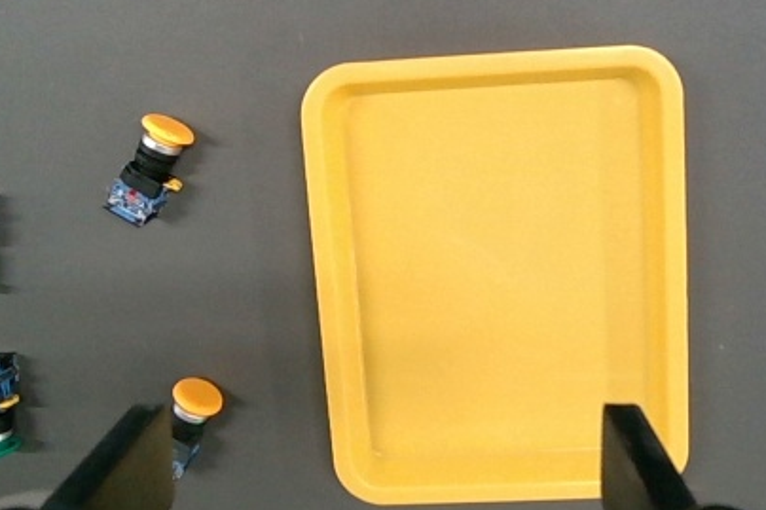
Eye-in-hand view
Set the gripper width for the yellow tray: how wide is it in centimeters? 26.7
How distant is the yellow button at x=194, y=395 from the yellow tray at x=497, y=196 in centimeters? 28.3
